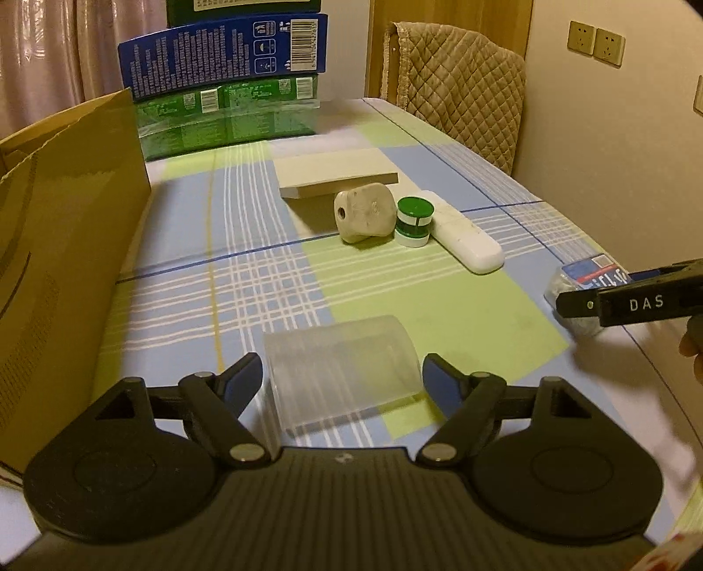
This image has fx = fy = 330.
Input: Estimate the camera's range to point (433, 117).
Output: That's 63.7 cm.
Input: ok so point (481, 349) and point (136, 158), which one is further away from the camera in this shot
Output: Point (136, 158), by depth.
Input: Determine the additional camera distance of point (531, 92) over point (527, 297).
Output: Around 48.5 cm, I think.
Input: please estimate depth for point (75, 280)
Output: About 15.6 cm from the camera.
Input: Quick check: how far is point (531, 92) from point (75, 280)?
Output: approx 104.2 cm
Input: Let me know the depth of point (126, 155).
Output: The depth is 25.0 cm.
